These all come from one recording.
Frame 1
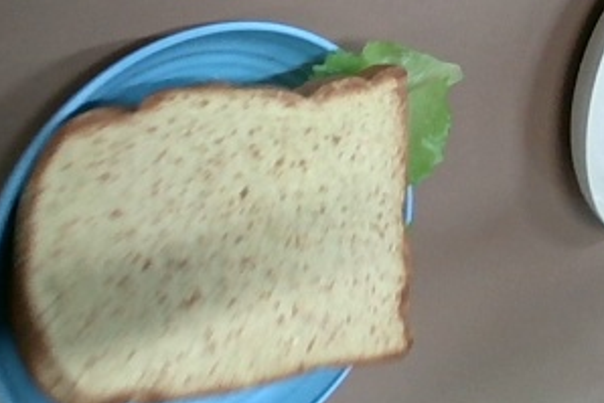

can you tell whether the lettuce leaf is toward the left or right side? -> Right.
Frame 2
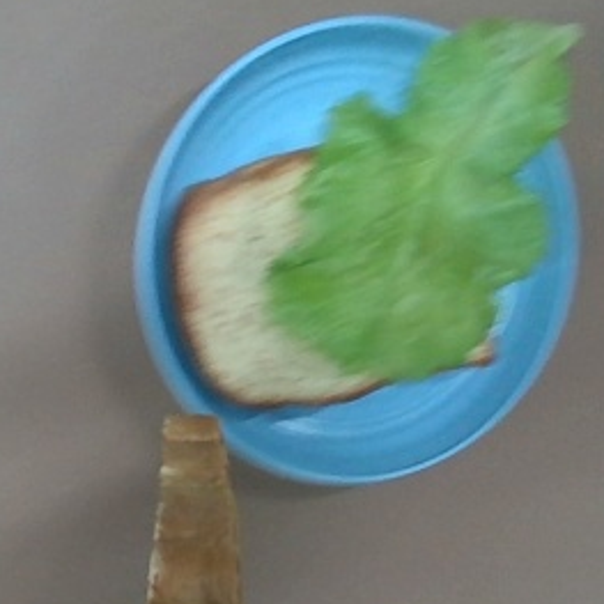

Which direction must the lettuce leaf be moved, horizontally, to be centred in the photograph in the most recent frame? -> Left.
